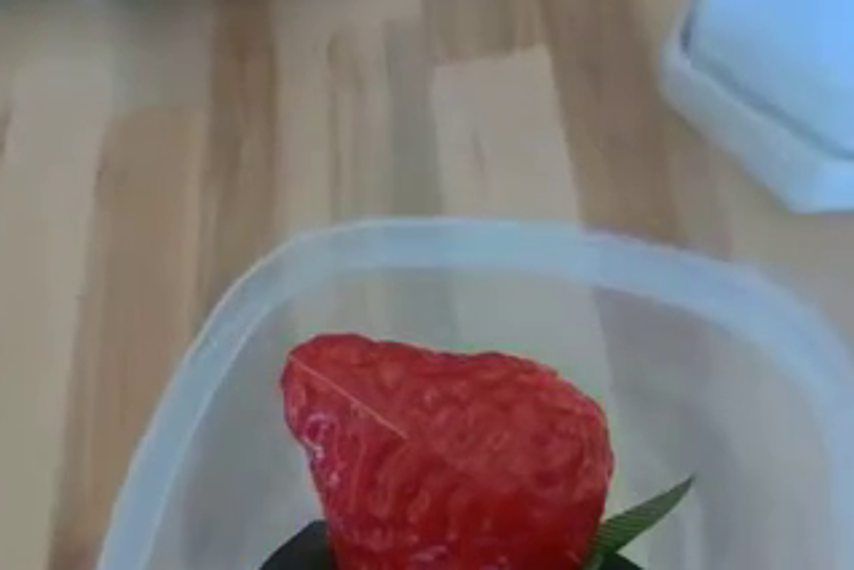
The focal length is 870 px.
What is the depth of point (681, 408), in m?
0.244
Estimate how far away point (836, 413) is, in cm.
19.3
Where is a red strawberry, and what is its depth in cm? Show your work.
Position in the image: (459, 440)
Endpoints: (316, 487), (597, 524)
Size in pixels = √((597 - 316)² + (524 - 487)²) = 283 px
Real size ≈ 2.9 cm
Distance = focal length · real size / size in pixels = 870 · 2.9 / 283 = 8.9 cm
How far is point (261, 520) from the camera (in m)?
0.258
